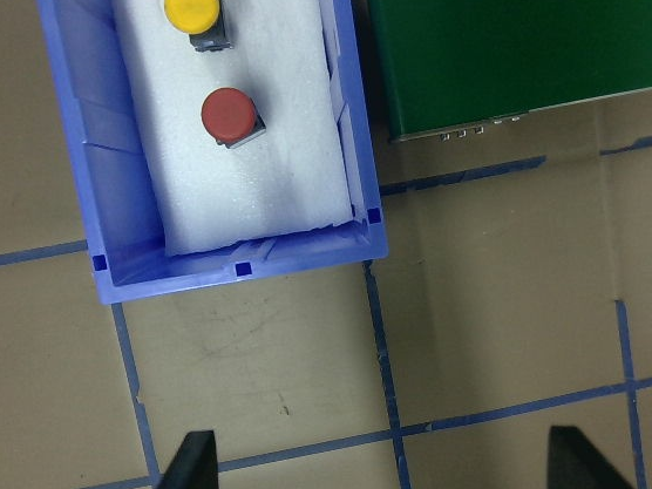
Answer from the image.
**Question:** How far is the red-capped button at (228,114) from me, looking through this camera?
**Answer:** 39.4 cm

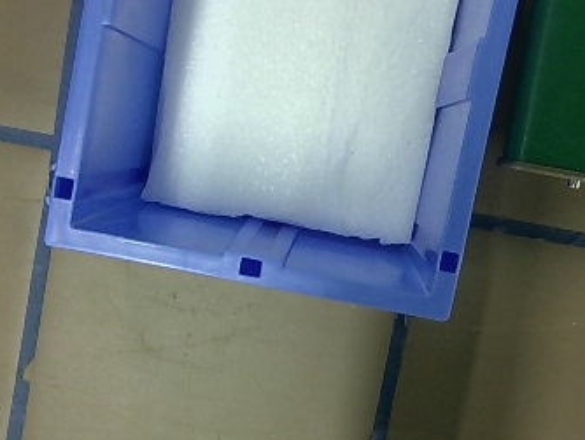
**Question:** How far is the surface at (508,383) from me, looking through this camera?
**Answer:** 54.0 cm

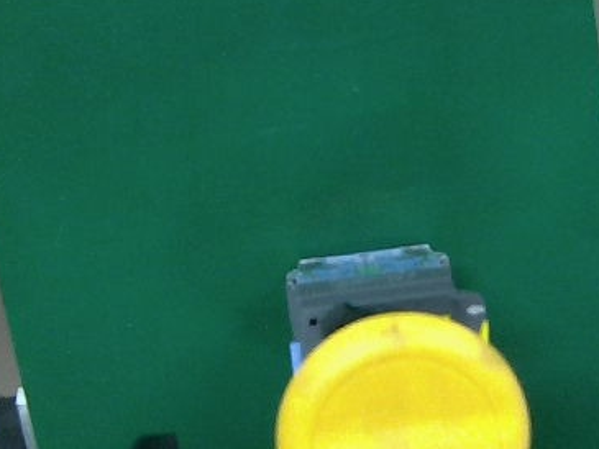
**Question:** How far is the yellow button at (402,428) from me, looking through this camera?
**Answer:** 14.4 cm

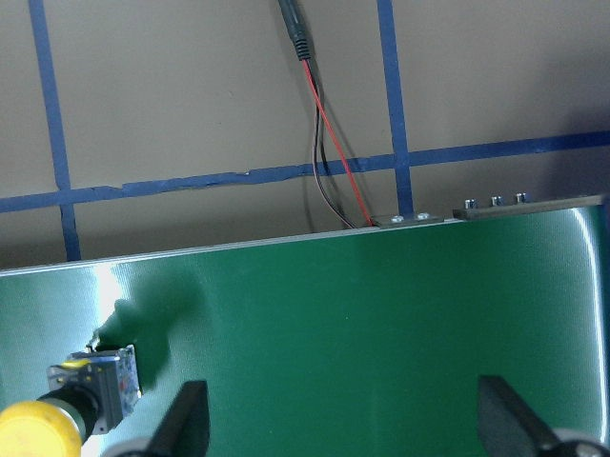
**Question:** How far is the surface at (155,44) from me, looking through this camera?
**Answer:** 30.0 cm

